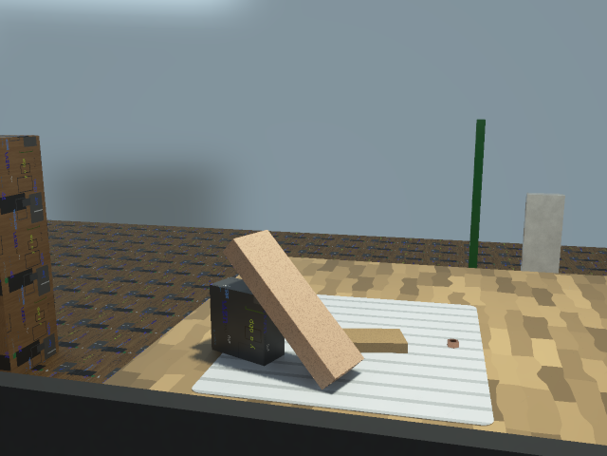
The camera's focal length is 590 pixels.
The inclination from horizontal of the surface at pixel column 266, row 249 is 44°.
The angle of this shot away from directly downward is 78°.
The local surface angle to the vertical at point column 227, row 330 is 0°.
